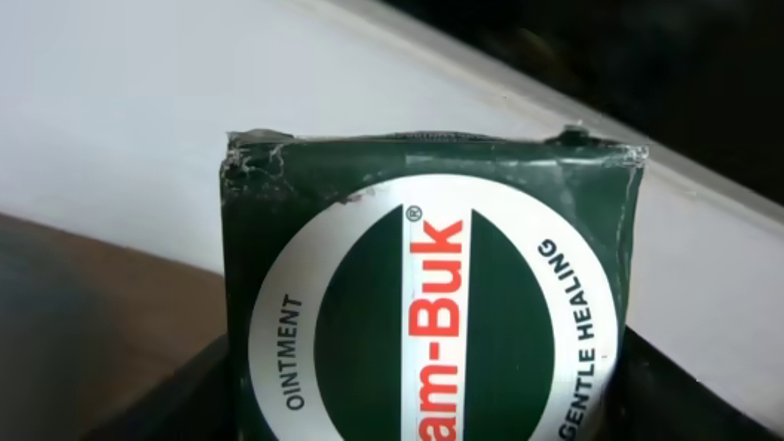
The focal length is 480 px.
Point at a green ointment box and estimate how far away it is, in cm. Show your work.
Position in the image: (429, 247)
Endpoints: (226, 286), (629, 284)
Size in the image = sqrt((629 - 226)^2 + (286 - 284)^2) = 403 px
Actual size: about 6.1 cm
Distance from the camera = focal length * actual size / size in the image = 480 * 6.1 / 403 = 7.3 cm
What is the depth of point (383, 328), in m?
0.073
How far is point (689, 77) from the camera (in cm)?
57.2
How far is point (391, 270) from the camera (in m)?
0.072
